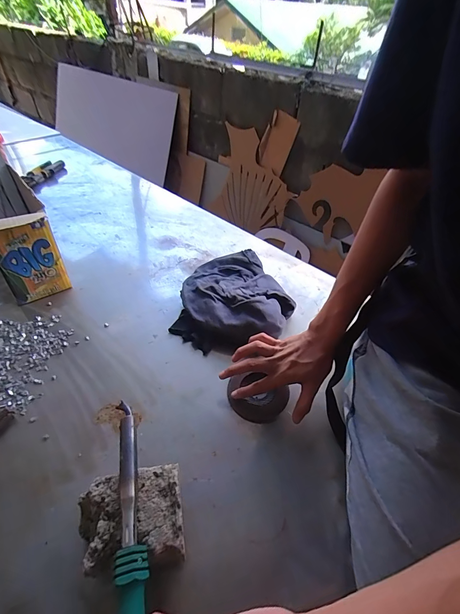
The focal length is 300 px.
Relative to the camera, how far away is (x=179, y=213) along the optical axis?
0.850 metres

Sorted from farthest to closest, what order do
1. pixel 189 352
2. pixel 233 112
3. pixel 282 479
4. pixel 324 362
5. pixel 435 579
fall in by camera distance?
pixel 233 112 → pixel 189 352 → pixel 324 362 → pixel 282 479 → pixel 435 579

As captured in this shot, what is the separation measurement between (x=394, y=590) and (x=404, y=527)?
62mm

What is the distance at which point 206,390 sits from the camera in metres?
0.466

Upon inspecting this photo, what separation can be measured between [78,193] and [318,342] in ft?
2.891

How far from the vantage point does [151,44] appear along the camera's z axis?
5.541 feet

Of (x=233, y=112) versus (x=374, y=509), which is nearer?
(x=374, y=509)

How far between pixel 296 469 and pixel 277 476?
0.090 ft

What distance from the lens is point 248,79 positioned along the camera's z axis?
130.8cm

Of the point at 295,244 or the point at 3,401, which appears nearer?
the point at 3,401

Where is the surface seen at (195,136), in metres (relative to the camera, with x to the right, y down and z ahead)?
(-0.187, -0.924, 1.627)

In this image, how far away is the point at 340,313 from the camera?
1.375ft

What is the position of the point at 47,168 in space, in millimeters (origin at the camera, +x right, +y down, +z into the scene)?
(-634, -481, 1042)

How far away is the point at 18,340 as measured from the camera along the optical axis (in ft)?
1.681

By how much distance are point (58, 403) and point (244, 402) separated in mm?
272

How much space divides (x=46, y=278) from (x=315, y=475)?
56.8 cm

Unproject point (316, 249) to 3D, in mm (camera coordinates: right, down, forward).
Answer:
(414, -278, 1442)

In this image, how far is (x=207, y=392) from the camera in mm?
463

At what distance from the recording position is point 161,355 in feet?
1.674

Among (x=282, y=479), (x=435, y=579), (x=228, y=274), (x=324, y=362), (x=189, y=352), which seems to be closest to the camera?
(x=435, y=579)

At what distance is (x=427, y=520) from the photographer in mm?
270

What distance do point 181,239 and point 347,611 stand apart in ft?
2.295

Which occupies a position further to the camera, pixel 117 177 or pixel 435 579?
pixel 117 177
